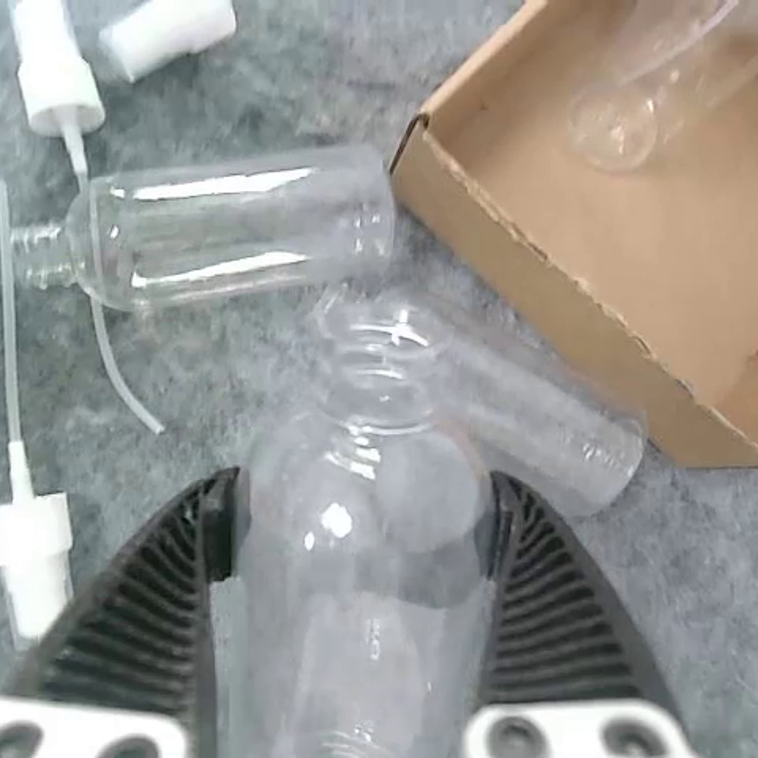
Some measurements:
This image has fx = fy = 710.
Right or left: which way would the bottle at pixel (171,236) need to move to be horizontally centred in the frame? Return JSON. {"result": "right"}
Keeping the bottle at pixel (171,236) where it is, which way must the cardboard box at pixel (701,280) be moved to reach it, right or left? Return JSON. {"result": "left"}
is the bottle at pixel (171,236) more than 30 millimeters across
Return JSON. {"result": true}
